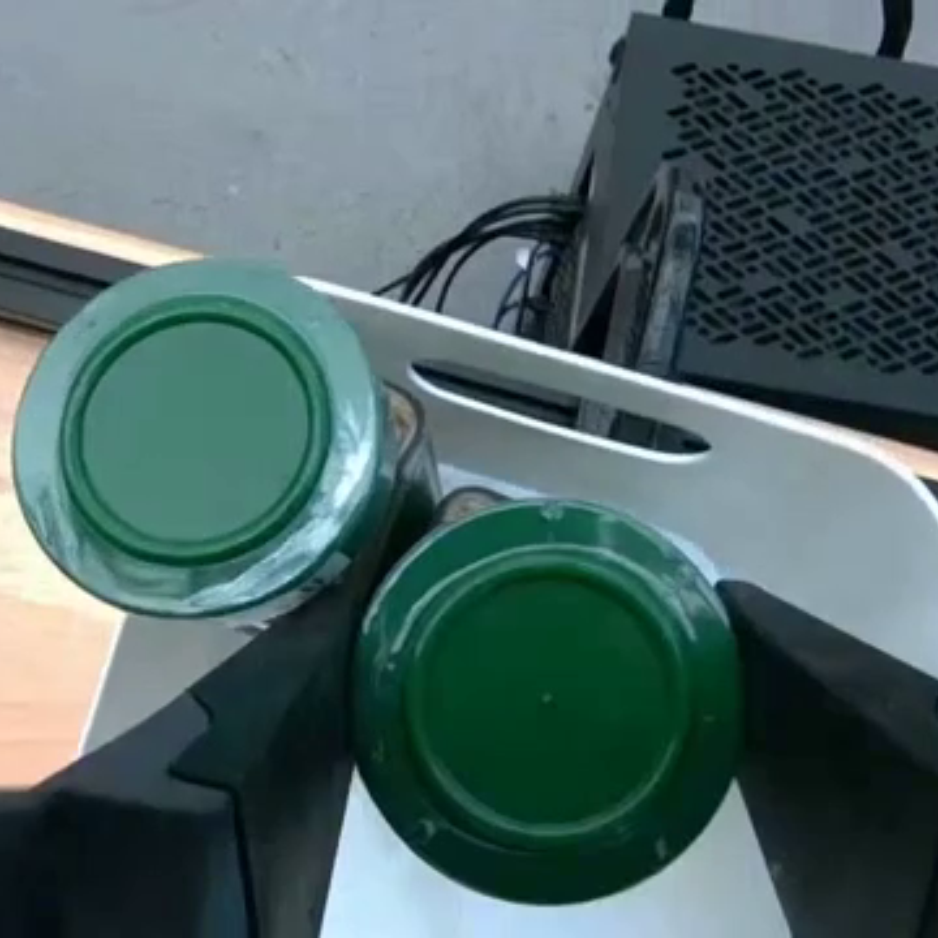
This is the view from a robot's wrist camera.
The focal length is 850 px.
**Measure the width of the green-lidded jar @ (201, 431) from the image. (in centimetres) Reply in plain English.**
Around 4.4 centimetres, I'd say.

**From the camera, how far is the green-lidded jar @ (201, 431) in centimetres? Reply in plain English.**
Its depth is about 10.0 centimetres.

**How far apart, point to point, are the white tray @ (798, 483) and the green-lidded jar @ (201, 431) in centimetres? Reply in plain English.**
roughly 11.1 centimetres

